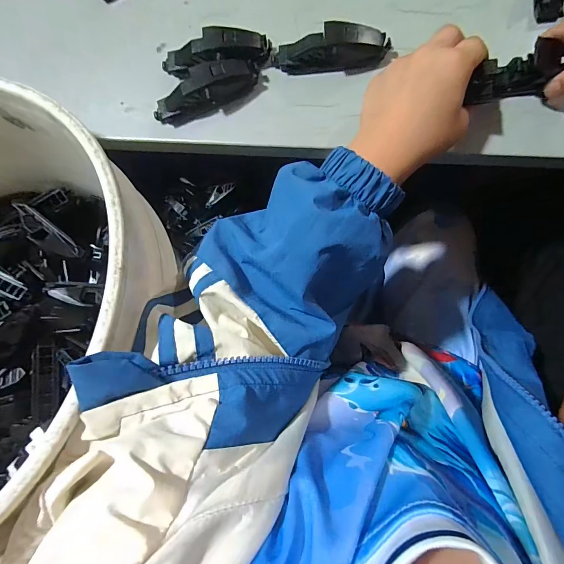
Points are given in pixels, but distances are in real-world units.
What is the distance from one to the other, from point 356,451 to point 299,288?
83mm

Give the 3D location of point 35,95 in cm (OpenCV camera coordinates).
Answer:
(-15.1, -11.4, 20.6)

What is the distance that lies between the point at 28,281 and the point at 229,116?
0.802ft

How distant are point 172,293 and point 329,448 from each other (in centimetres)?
13.1

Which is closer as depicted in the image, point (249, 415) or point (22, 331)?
point (249, 415)

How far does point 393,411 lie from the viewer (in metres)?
0.181

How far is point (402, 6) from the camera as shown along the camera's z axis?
0.243 meters

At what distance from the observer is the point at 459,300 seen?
0.358m

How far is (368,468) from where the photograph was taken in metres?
0.143

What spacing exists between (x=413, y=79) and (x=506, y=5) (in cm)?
12.4

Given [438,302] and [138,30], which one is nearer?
[138,30]

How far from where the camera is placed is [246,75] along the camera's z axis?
235 millimetres

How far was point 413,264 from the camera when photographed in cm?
38.9

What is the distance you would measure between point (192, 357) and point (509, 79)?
266 mm

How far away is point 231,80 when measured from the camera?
0.233 metres

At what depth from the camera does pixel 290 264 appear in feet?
0.598

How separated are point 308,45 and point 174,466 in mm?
264

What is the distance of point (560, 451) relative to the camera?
142mm

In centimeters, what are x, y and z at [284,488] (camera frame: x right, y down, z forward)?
(0.1, 8.3, 13.6)

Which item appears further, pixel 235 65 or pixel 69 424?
pixel 235 65

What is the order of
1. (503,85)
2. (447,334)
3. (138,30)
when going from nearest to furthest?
(503,85)
(138,30)
(447,334)

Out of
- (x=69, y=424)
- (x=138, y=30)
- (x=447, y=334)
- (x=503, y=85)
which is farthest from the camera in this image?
(x=447, y=334)

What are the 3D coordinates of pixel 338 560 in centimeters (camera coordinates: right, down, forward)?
(1.9, 9.3, 11.2)
